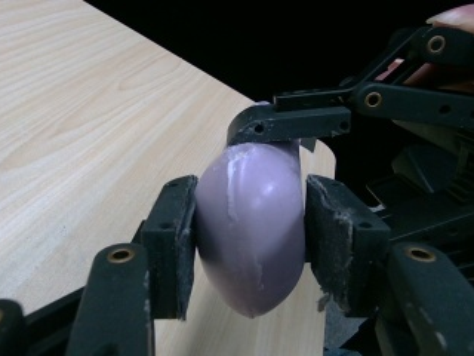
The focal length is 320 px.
What gripper opening do I need for the soap @ column 252, row 223?
(A) 1.8 centimetres (B) 4.7 centimetres (C) 1.1 centimetres (D) 2.9 centimetres

D

What does the soap @ column 252, row 223 measure lengthwise?
(A) 3.2 centimetres (B) 4.7 centimetres

B

I'd like the distance from the camera to the soap @ column 252, row 223.
(A) 4.3 centimetres (B) 7.9 centimetres (C) 2.4 centimetres (D) 14.3 centimetres

B

